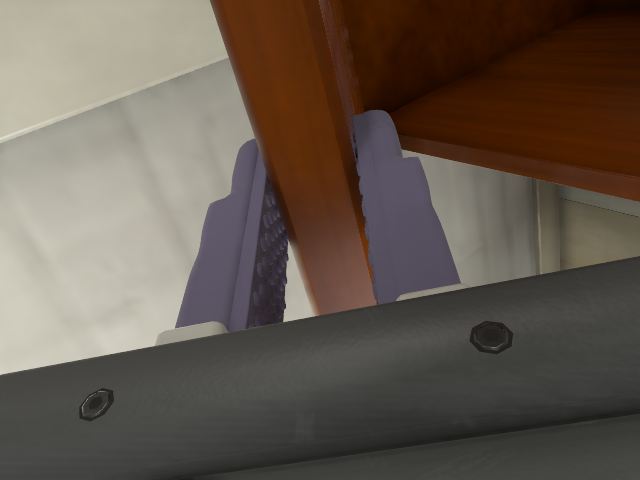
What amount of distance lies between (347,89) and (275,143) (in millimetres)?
59

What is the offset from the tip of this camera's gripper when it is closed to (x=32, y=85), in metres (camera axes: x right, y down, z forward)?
(-0.223, -0.095, 0.246)

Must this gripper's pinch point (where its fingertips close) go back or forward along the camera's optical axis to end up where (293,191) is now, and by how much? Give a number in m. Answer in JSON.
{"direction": "back", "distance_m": 0.025}

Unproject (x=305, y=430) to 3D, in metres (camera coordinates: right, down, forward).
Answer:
(-0.002, 0.021, 0.056)

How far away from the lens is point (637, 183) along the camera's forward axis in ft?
1.090

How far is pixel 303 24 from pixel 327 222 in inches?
1.85

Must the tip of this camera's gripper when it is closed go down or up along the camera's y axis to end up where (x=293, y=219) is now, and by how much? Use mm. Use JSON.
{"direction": "down", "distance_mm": 20}

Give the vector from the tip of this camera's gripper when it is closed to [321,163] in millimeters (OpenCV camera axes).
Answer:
(0, 7, -29)

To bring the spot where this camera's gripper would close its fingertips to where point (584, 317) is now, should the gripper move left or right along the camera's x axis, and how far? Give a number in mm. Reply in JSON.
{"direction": "right", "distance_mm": 30}

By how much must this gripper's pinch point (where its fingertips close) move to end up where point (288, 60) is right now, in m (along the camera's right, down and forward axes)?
(-0.007, -0.013, -0.041)

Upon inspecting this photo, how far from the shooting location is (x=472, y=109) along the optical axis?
1.672 ft

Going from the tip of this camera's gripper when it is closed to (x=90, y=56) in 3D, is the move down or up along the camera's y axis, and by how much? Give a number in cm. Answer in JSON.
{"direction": "up", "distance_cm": 12.4}

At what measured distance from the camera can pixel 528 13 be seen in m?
0.647

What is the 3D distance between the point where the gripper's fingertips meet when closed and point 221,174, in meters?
0.442

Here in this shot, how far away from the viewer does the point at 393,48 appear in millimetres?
542

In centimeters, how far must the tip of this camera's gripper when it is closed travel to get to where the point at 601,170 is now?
27.7

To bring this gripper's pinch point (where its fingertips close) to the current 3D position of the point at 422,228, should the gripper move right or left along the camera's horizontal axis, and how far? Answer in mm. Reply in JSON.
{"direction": "right", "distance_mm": 19}

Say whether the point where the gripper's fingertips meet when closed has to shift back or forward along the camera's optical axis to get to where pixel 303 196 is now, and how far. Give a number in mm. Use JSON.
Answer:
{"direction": "back", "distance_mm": 25}

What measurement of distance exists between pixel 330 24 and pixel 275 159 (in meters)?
0.046

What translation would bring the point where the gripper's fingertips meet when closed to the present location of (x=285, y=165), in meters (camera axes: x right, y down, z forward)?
(-0.008, 0.007, -0.029)
